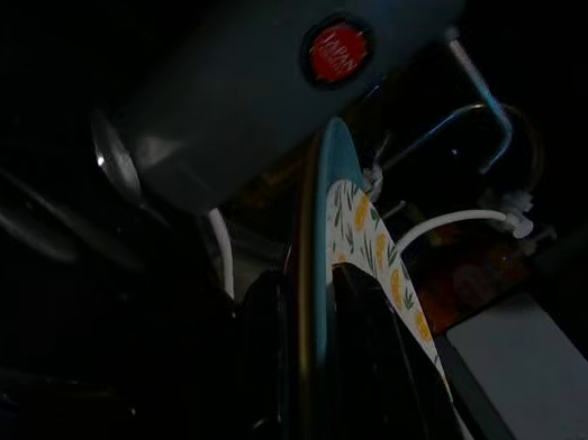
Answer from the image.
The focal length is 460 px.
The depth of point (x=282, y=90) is 11.4 in.
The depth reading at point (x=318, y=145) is 4.8 in.
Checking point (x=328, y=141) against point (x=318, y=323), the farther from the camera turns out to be point (x=328, y=141).
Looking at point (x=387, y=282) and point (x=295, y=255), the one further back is point (x=387, y=282).
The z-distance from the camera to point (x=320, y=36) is 11.0 in.
